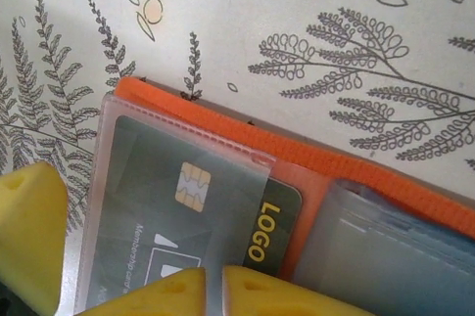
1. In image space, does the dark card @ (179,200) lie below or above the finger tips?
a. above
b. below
a
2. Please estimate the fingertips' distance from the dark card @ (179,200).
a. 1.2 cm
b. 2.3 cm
b
